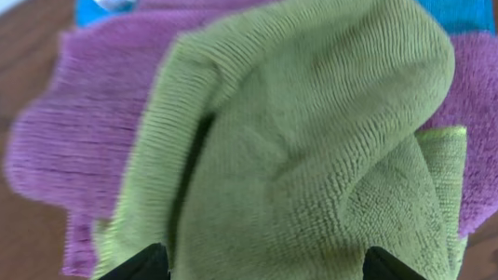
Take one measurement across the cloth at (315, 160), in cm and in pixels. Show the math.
Actual size ≈ 14.0 cm
Edge pixels: (129, 160), (464, 160)
Size in pixels = 464 - 129 = 335 px
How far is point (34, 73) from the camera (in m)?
0.244
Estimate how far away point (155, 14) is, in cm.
16.9
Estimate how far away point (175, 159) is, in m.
0.115
